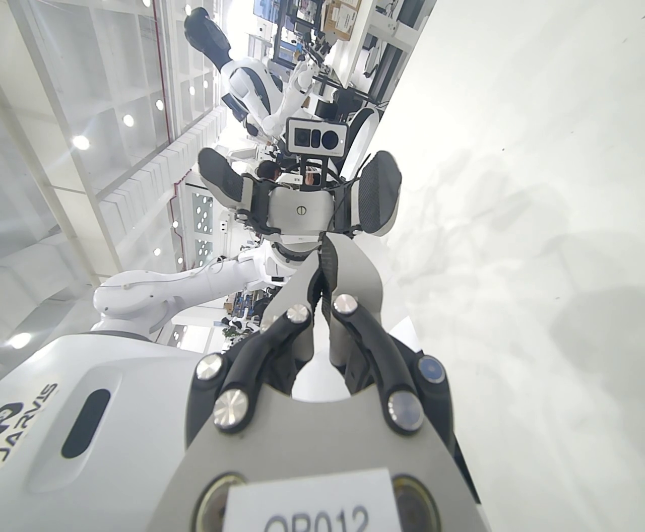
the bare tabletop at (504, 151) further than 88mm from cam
yes

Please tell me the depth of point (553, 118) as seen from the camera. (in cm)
17.1cm

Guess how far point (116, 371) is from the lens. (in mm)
312mm

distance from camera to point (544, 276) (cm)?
16.4cm

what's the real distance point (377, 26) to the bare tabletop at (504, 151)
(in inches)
70.6in

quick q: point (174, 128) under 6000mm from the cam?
yes

